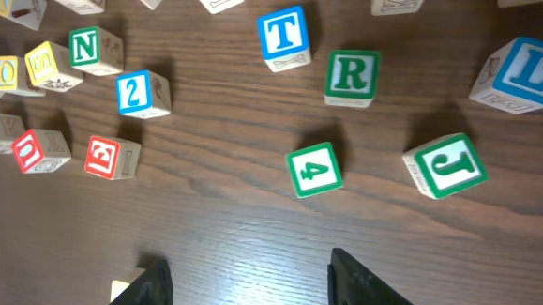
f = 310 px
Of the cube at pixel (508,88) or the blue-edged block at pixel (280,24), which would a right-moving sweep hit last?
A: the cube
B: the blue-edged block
A: the cube

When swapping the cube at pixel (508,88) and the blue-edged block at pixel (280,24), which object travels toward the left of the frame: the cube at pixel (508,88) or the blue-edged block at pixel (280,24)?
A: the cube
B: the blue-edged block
A: the cube

